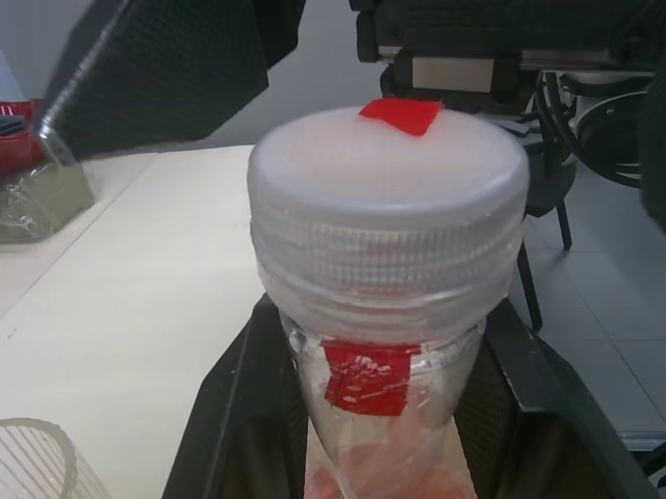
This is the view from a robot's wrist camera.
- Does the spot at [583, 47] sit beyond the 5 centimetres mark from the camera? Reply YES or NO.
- YES
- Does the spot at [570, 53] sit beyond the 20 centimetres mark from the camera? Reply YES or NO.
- NO
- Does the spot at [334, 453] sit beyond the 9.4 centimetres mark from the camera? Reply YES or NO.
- NO
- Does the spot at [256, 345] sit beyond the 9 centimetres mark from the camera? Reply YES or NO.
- NO
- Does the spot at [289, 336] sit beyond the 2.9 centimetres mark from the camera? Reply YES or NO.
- YES
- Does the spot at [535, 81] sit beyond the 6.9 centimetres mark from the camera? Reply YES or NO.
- YES
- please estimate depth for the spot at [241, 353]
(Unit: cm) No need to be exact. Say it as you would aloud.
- Six centimetres
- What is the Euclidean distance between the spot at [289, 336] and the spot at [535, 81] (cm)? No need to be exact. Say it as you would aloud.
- Eight centimetres
